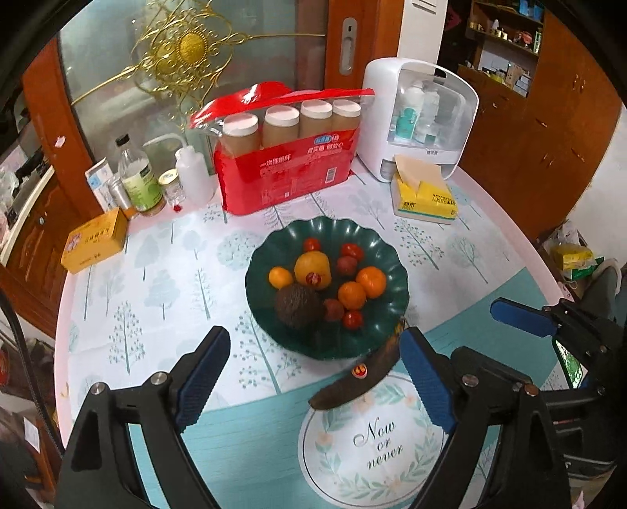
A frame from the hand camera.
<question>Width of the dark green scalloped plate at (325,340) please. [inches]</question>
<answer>approximately 9.3 inches</answer>
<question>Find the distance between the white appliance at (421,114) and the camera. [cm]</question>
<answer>approximately 44.6 centimetres</answer>
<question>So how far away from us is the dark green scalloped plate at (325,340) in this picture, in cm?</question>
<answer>approximately 30.9 centimetres</answer>
